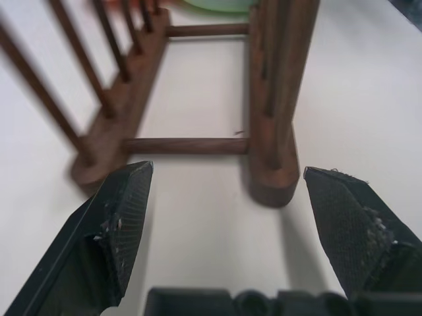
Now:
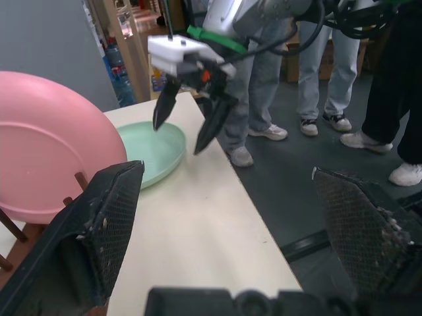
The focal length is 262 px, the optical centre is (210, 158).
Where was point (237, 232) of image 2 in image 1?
[400, 70]
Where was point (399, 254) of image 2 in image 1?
on the gripper
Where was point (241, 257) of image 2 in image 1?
[411, 99]
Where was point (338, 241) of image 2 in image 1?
on the gripper
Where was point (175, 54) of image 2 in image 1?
out of view
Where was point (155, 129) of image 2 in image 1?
out of view
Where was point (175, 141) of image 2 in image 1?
out of view
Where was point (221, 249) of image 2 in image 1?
[374, 85]
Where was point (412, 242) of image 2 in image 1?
on the gripper
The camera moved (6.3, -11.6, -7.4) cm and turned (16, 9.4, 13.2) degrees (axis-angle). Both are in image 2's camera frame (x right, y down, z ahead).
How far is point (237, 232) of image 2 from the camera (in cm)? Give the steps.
Same point in image 1: (400, 70)
Lens distortion: small
With the camera's turn undone = (400, 70) rotated by (-16, -9.4, -13.2) degrees = (319, 120)
Parallax in y = 120 - 232 = -112 px
Pixels from centre = 120 - 158 = -38 px
Depth = (focal length × move down - pixels from centre × move ahead) / parallax = (262 × (-11.6) - (-38) × (-7.4)) / (-112) = (-3039.2 - 281.2) / (-112) = -3320.4 / (-112) = 29.6 cm
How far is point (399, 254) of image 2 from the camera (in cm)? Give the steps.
Same point in image 1: it moves with the camera, so can't triangulate
Depth ≈ 6.0 cm
